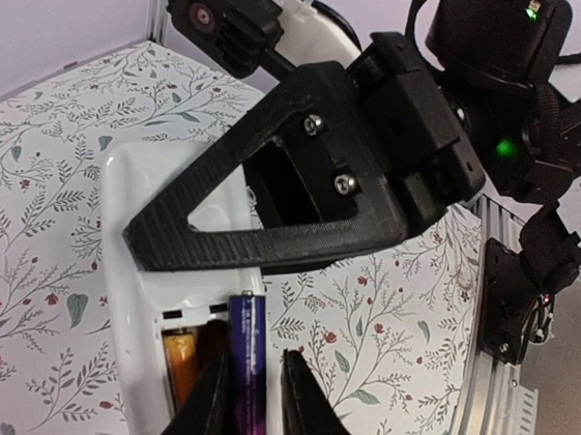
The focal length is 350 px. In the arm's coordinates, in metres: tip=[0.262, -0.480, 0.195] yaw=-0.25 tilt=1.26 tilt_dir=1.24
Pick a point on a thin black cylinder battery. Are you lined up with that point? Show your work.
Thin black cylinder battery: at (247, 341)
Spot straight below the gripper: (256, 367)
Offset right in the image ≈ -0.005 m
Offset up in the image ≈ 0.004 m
Image right, in the arm's axes = (cos(yaw), sin(yaw)) = (cos(-0.25), sin(-0.25)) = (0.969, -0.247)
Image up, in the arm's axes = (-sin(yaw), cos(yaw)) = (0.247, 0.969)
Move = offset right · image right + offset up · image up = -0.005 · (0.969, -0.247) + 0.004 · (0.247, 0.969) = (-0.004, 0.005) m
New position = tip + move = (0.262, -0.480) + (-0.004, 0.005) = (0.258, -0.475) m
Distance to move = √((-0.004)² + 0.005²) = 0.006 m
Lined up (within 0.02 m)? 0.006 < 0.02, so yes
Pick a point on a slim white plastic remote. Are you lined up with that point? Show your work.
Slim white plastic remote: at (128, 210)
Spot straight below the gripper: (256, 367)
Offset right in the image ≈ -0.043 m
Offset up in the image ≈ 0.034 m
Image right, in the arm's axes = (cos(yaw), sin(yaw)) = (cos(-0.25), sin(-0.25)) = (0.969, -0.247)
Image up, in the arm's axes = (-sin(yaw), cos(yaw)) = (0.247, 0.969)
Move = offset right · image right + offset up · image up = -0.043 · (0.969, -0.247) + 0.034 · (0.247, 0.969) = (-0.033, 0.044) m
New position = tip + move = (0.262, -0.480) + (-0.033, 0.044) = (0.229, -0.436) m
Distance to move = √((-0.033)² + 0.044²) = 0.055 m
Lined up (within 0.02 m)? 0.055 ≥ 0.02, so no
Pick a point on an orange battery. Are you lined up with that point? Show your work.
Orange battery: at (180, 360)
Spot straight below the gripper: (256, 367)
Offset right in the image ≈ -0.022 m
Offset up in the image ≈ -0.002 m
Image right, in the arm's axes = (cos(yaw), sin(yaw)) = (cos(-0.25), sin(-0.25)) = (0.969, -0.247)
Image up, in the arm's axes = (-sin(yaw), cos(yaw)) = (0.247, 0.969)
Move = offset right · image right + offset up · image up = -0.022 · (0.969, -0.247) + (-0.002) · (0.247, 0.969) = (-0.022, 0.003) m
New position = tip + move = (0.262, -0.480) + (-0.022, 0.003) = (0.240, -0.477) m
Distance to move = √((-0.022)² + 0.003²) = 0.022 m
Lined up (within 0.02 m)? 0.022 ≥ 0.02, so no
